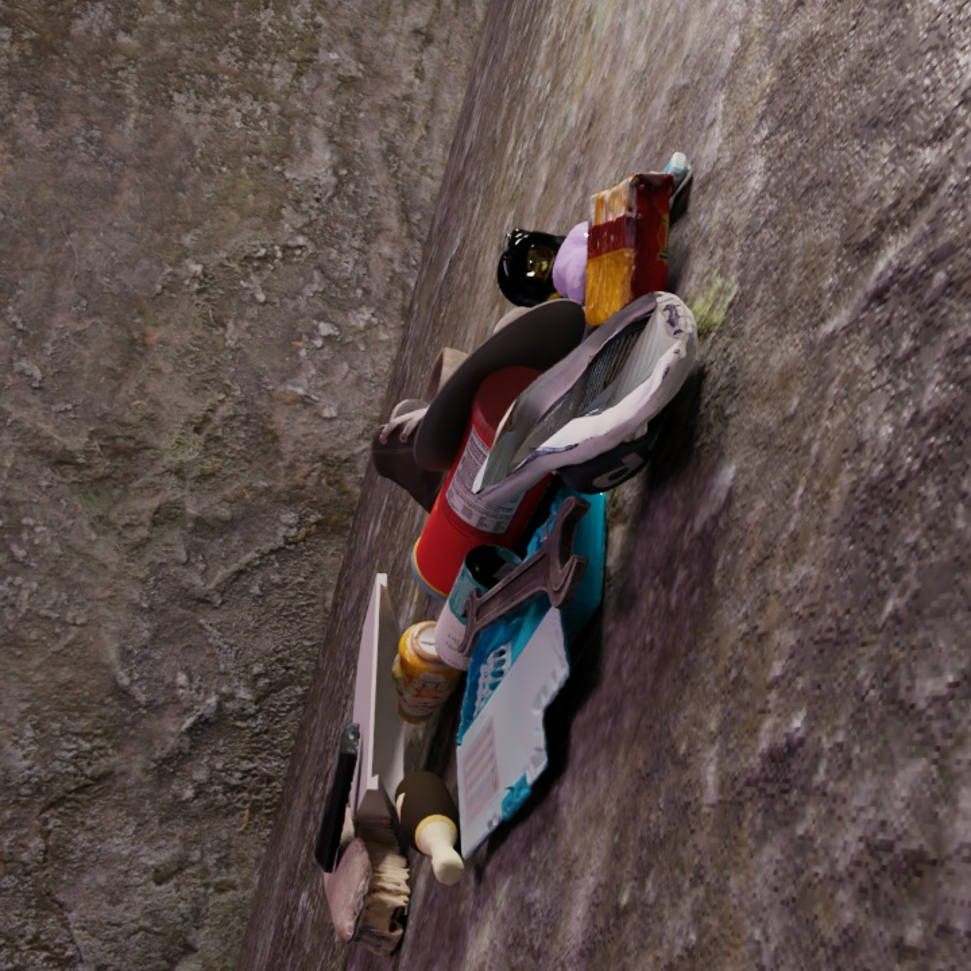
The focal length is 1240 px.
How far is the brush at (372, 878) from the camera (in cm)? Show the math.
Edge pixels: (378, 819), (378, 955)
Physical size across the line of sight ≈ 13.0 cm
Size in pixels = 955 - 819 = 136 px
Distance = focal length · physical size / size in pixels = 1240 · 13.0 / 136 = 118.5 cm
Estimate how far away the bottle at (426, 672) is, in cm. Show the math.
Edge pixels: (423, 620), (423, 723)
Physical size across the line of sight ≈ 9.4 cm
Size in pixels = 723 - 620 = 103 px
Distance = focal length · physical size / size in pixels = 1240 · 9.4 / 103 = 113.2 cm
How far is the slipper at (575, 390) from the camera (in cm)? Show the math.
Edge pixels: (480, 501), (695, 320)
Physical size across the line of sight ≈ 17.0 cm
Size in pixels = √((695 - 480)² + (501 - 320)²) = 281 px
Distance = focal length · physical size / size in pixels = 1240 · 17.0 / 281 = 75.0 cm
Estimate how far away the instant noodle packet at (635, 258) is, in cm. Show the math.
Edge pixels: (671, 175), (589, 325)
Physical size across the line of sight ≈ 11.7 cm
Size in pixels = √((671 - 589)² + (325 - 175)²) = 171 px
Distance = focal length · physical size / size in pixels = 1240 · 11.7 / 171 = 84.8 cm
